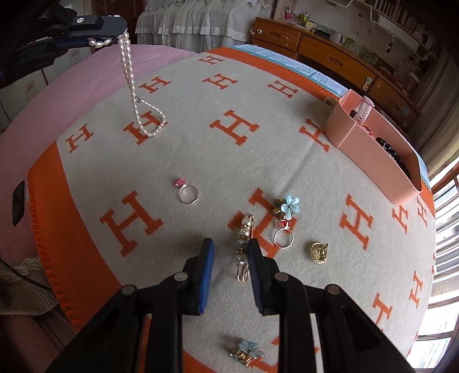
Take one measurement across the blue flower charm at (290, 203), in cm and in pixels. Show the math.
Real span: about 2.0 cm
Opposite edges: (290, 194), (290, 219)
Span in pixels = 219 - 194 = 25 px
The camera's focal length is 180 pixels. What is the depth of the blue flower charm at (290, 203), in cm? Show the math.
Depth = focal length * real span / span in pixels = 180 * 2.0 / 25 = 14.4 cm
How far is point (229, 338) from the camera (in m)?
0.10
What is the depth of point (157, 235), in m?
0.13
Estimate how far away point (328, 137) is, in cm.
20.0
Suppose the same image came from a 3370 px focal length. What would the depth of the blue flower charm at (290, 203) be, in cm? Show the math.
Depth = focal length * real span / span in pixels = 3370 * 2.0 / 25 = 269.6 cm
